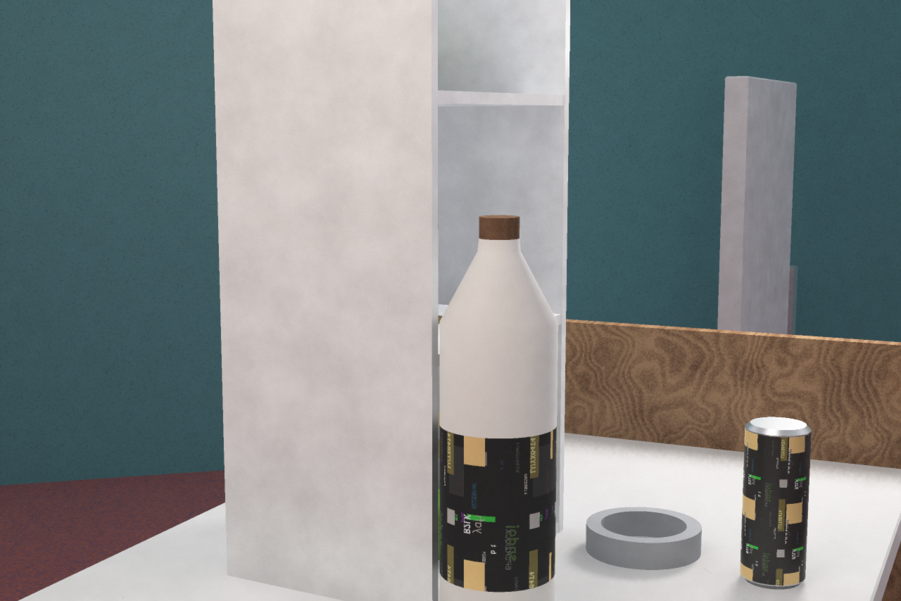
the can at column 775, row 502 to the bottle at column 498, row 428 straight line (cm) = 26.7
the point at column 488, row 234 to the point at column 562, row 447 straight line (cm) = 32.4
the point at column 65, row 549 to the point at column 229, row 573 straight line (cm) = 224.2
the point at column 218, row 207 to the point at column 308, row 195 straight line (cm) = 9.0
